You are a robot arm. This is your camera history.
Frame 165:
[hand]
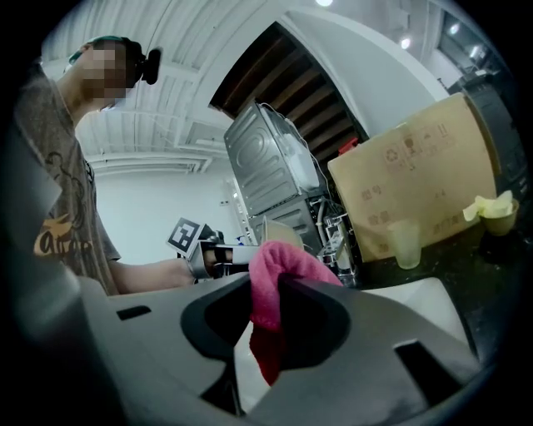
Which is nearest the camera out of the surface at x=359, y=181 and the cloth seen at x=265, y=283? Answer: The cloth seen at x=265, y=283 is nearer.
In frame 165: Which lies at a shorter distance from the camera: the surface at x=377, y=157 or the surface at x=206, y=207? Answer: Should be the surface at x=377, y=157.
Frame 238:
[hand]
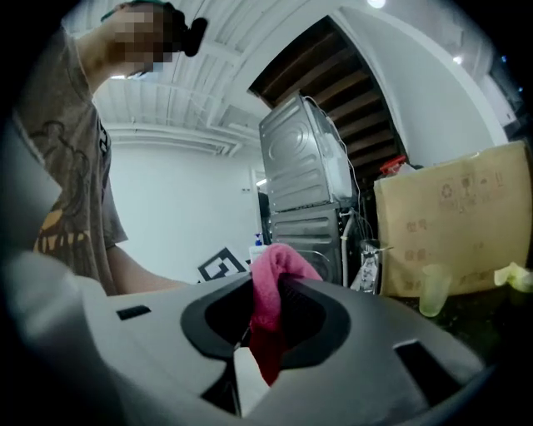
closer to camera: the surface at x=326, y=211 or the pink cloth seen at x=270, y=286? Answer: Pretty sure it's the pink cloth seen at x=270, y=286.
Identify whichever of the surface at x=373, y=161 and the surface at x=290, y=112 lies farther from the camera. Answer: the surface at x=373, y=161
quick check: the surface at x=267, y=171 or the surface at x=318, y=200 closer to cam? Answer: The surface at x=318, y=200 is closer to the camera.
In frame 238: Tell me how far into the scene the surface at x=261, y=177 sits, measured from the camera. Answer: I'd estimate 108.6 inches.
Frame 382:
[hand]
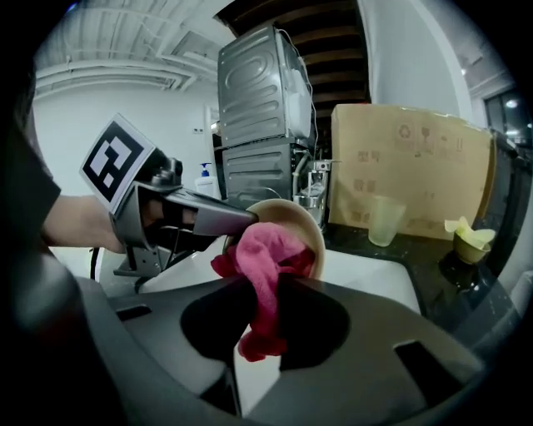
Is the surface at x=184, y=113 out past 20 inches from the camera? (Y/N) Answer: Y
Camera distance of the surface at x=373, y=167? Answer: 9.5 inches from the camera.
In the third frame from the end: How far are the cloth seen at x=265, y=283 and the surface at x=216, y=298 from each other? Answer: Somewhere around 1.8 inches.
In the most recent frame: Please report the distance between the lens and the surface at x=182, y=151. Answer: Somewhere near 65.7 inches.
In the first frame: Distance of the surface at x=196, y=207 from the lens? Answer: That's 80.5 inches.
